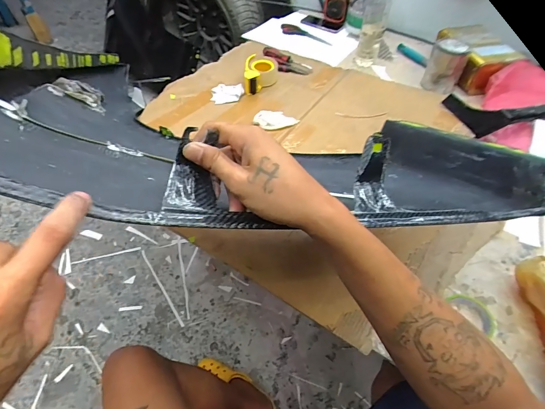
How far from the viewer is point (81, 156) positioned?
0.361 meters

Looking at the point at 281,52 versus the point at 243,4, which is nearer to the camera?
the point at 281,52

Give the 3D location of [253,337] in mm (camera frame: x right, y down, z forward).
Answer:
(-63, 437, 1084)

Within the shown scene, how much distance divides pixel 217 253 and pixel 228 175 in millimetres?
412

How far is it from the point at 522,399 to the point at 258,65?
102.1 cm

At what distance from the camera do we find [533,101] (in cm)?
91.4

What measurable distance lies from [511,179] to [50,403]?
1248mm

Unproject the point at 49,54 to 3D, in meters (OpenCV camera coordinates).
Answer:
(-0.393, -0.265, 0.580)

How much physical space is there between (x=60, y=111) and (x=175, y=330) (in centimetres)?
83.2

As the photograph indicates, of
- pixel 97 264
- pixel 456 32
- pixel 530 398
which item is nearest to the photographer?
pixel 530 398

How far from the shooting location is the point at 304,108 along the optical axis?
3.177ft

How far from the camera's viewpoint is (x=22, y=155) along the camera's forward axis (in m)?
0.281

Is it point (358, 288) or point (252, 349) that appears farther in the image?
point (252, 349)

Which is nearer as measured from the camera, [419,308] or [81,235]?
[419,308]

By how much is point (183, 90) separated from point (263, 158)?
2.827ft

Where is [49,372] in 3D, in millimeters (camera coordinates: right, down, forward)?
(-676, 509, 998)

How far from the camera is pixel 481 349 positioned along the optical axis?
0.265 meters

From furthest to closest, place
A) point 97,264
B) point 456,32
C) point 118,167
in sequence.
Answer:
point 97,264 > point 456,32 > point 118,167

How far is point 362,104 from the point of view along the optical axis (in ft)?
3.229

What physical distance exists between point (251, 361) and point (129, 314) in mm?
446

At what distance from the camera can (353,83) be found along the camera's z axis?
3.474 ft

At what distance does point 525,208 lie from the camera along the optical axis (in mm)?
439

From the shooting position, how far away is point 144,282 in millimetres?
1195
